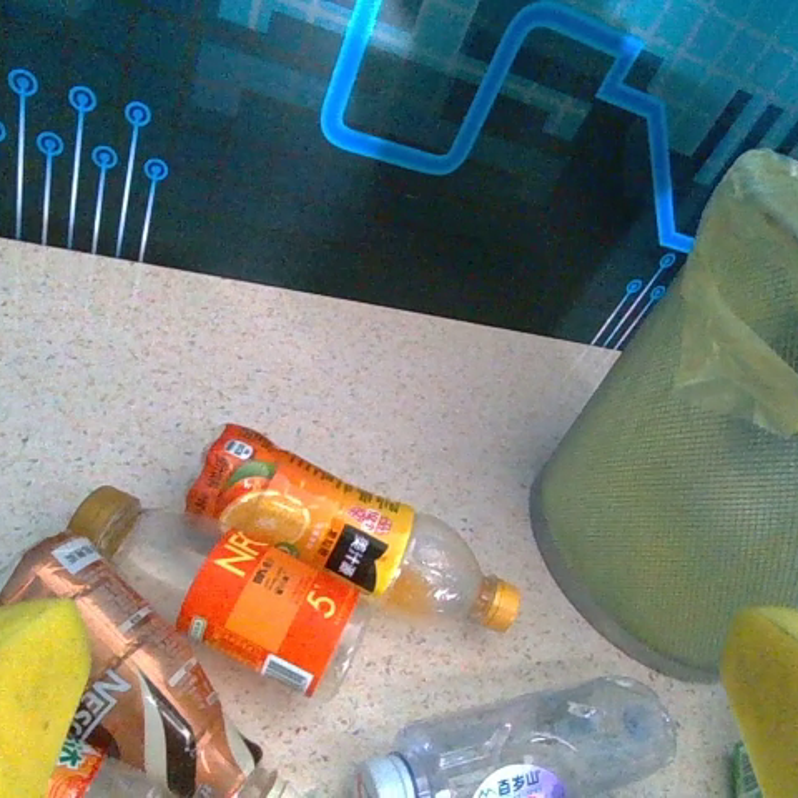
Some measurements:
<question>From the camera's view, to catch the juice bottle located at [403, 556] before it topples sideways into the orange-label bottle located at [270, 494], put the support on its right or left side?
A. right
B. left</question>
<answer>B</answer>
<question>To check whether a tray fits between them, you run a ruler from the orange-label bottle located at [270, 494] toward the juice bottle located at [403, 556]. Which way in the picture does it point, left or right?
A. left
B. right</question>
<answer>B</answer>
